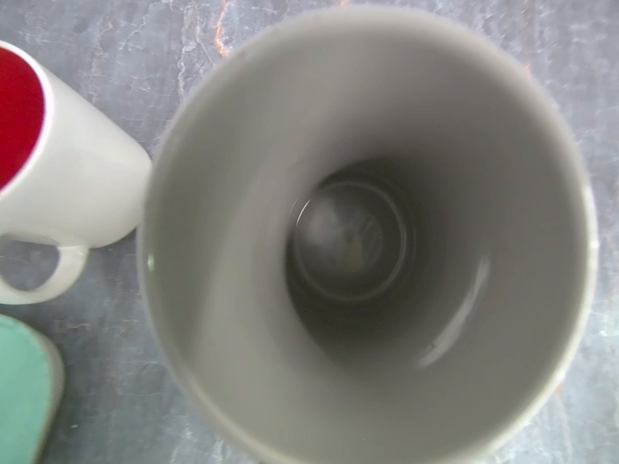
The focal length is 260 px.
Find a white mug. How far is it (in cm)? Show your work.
Location: (68, 203)
Opposite edges: (56, 77), (56, 296)
Apparent span = 296 − 77 = 219 px
Real span ≈ 11.0 cm
Distance from the camera = focal length × real span ÷ apparent span = 260 × 11.0 ÷ 219 = 13.1 cm
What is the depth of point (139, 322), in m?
0.18
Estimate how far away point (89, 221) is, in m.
0.15
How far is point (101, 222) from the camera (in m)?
0.16
